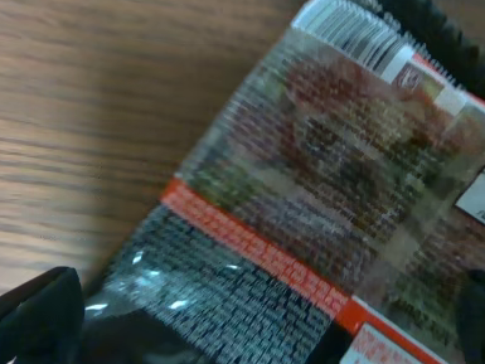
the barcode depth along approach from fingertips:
3.8 centimeters
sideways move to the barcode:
1.8 centimeters right
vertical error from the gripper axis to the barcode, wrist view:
5.5 centimeters up
